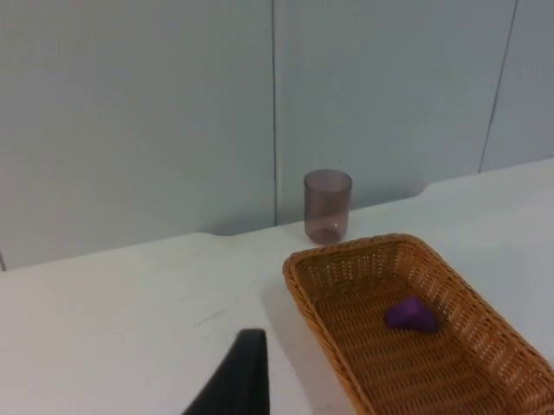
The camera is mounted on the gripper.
What's the depth to the basket?
61.0 cm
What's the depth to the block?
62.0 cm
Would a 2 cm slot accommodate the block widthwise?
No
For the log: distance between the basket at (300, 290) and the block at (411, 316)?
13.3 cm
Need to know how long the block is before moving on.
5.7 cm
